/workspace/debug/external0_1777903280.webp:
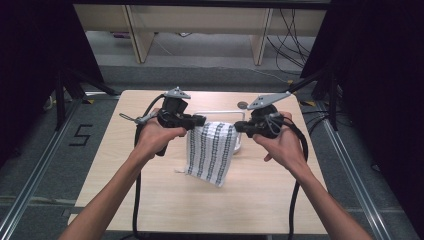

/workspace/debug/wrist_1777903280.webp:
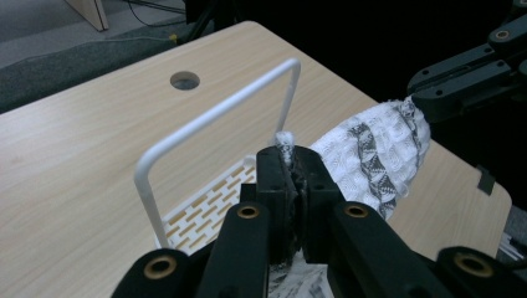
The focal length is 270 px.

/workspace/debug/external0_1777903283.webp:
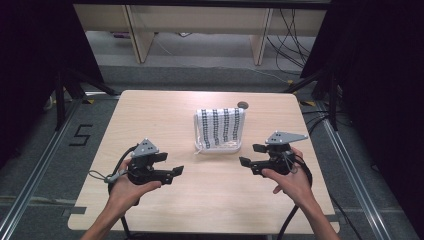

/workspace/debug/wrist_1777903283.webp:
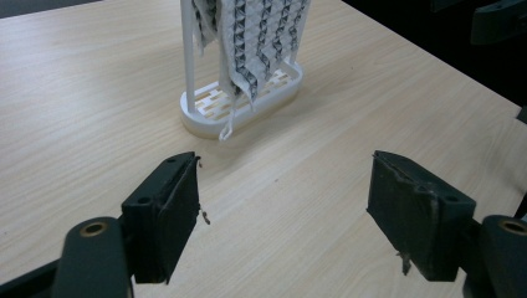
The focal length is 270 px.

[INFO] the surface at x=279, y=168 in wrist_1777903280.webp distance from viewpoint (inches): 3.6
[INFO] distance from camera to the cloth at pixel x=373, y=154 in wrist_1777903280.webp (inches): 4.9
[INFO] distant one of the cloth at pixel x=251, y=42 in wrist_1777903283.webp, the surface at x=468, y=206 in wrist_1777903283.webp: cloth at pixel x=251, y=42 in wrist_1777903283.webp
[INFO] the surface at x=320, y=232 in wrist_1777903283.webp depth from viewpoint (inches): 9.6
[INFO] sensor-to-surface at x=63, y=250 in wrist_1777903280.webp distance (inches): 10.8
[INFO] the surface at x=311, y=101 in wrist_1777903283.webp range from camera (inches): 13.9
